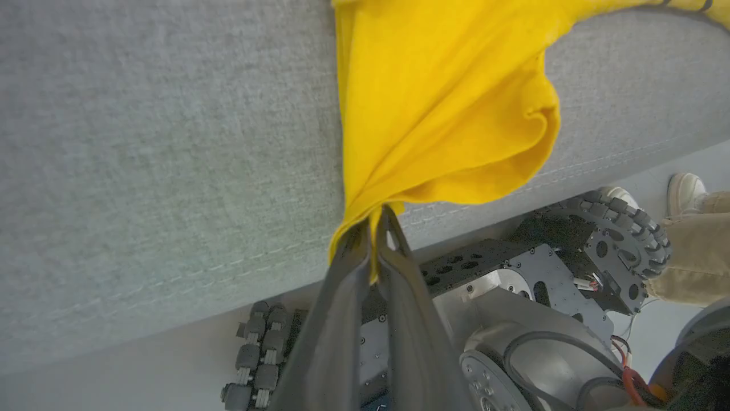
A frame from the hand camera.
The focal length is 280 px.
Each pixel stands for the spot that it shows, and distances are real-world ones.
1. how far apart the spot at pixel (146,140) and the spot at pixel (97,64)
2.3 centimeters
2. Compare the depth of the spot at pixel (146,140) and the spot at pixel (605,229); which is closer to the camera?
the spot at pixel (146,140)
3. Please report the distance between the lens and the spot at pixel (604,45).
12.4 centimeters
